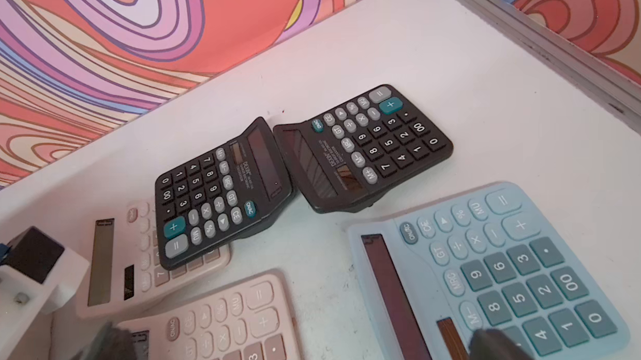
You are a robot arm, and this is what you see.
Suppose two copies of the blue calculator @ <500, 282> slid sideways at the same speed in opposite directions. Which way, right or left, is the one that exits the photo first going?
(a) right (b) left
(a)
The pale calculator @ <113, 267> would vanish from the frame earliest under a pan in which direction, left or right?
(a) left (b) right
(b)
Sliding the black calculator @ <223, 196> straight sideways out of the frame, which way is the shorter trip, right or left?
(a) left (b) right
(a)
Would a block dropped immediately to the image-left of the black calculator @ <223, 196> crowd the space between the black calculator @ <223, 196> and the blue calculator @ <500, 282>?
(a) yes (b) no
(b)
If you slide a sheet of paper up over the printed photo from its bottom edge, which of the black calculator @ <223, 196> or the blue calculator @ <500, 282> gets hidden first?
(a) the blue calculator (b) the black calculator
(a)
